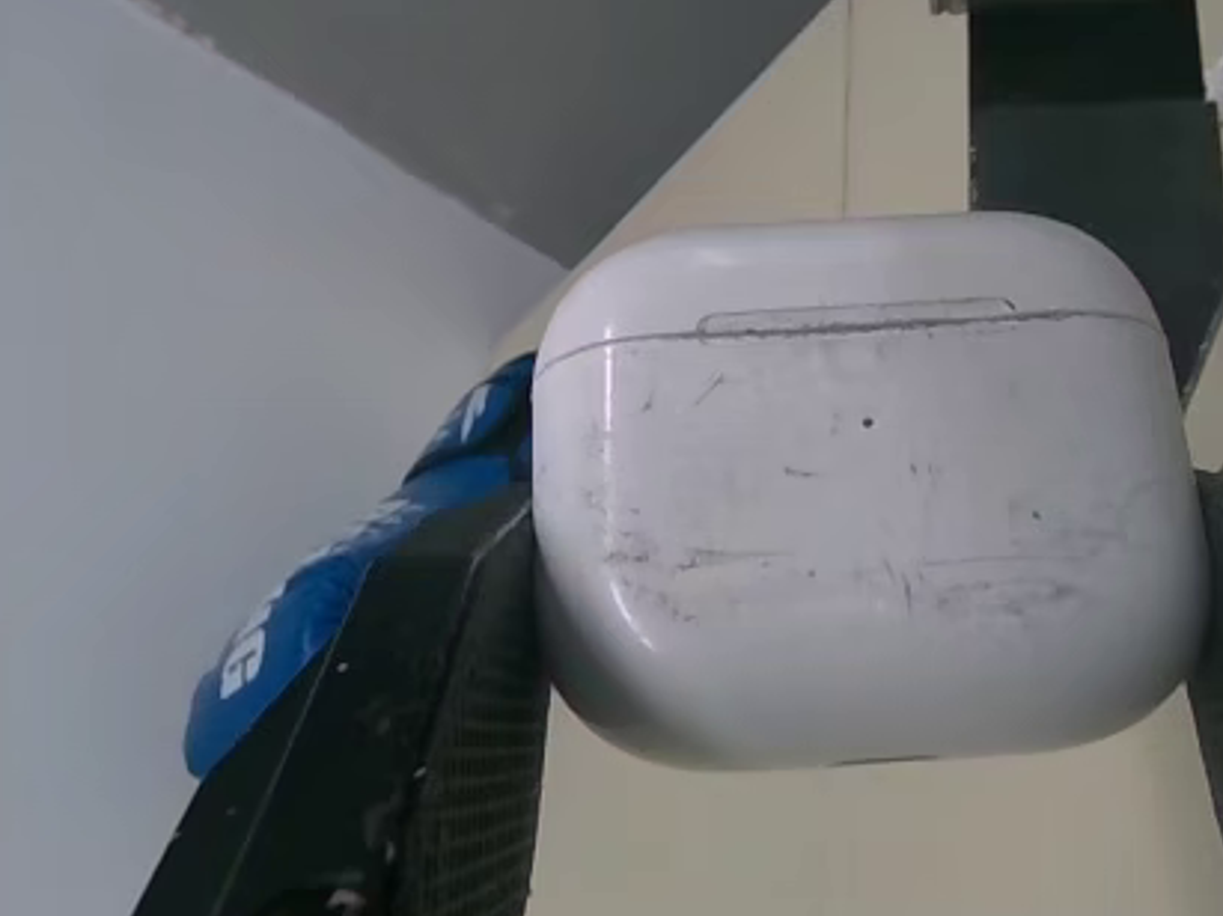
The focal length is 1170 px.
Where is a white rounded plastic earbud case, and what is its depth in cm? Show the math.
Pixel: (867, 510)
Edges: (537, 512), (1188, 468)
Size in the image = sqrt((1188 - 537)^2 + (512 - 468)^2) = 652 px
Actual size: about 4.9 cm
Distance from the camera = focal length * actual size / size in the image = 1170 * 4.9 / 652 = 8.8 cm
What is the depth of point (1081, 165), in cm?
12.7
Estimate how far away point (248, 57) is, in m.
0.810
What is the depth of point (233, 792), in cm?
6.3
